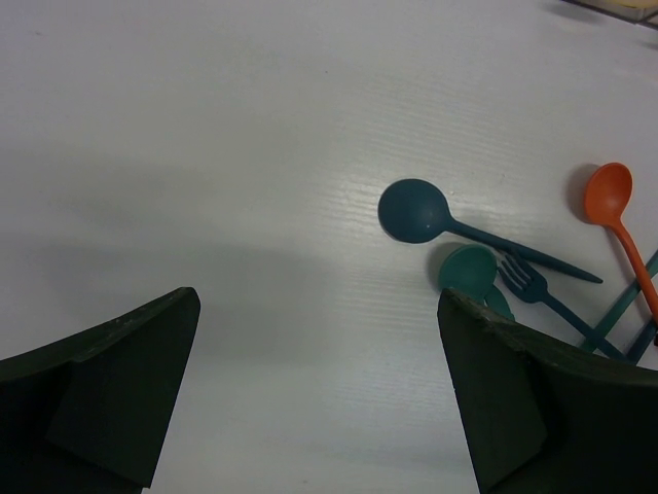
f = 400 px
Operator: What's the distance from my viewpoint to the spot at (27,445)? No need to be exact.
Robot: 0.07 m.
Operator: I want to know how far the red-orange spoon seen at (609,196) is from the camera. No need to be exact.
Robot: 0.28 m.
Operator: From the camera, how far is the teal spoon seen at (468,268)? No need to be exact.
Robot: 0.26 m.
Operator: Estimate the distance between the camera and the dark blue spoon seen at (416,209). No need to be exact.
Robot: 0.26 m.
